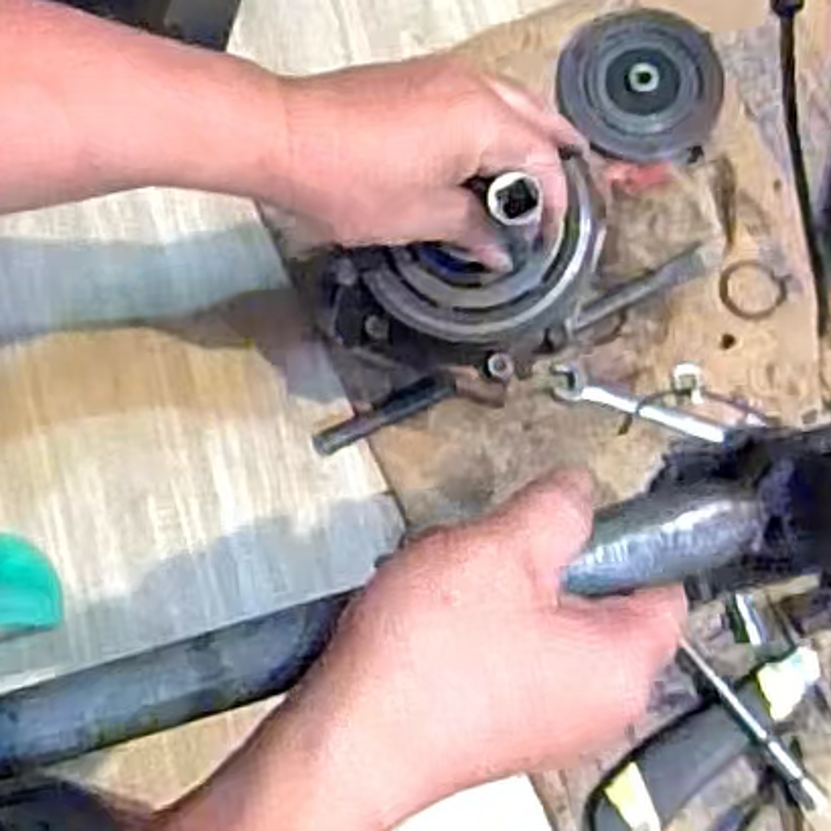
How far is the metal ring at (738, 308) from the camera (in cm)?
73.2
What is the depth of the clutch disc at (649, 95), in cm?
77.4
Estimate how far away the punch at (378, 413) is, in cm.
70.9
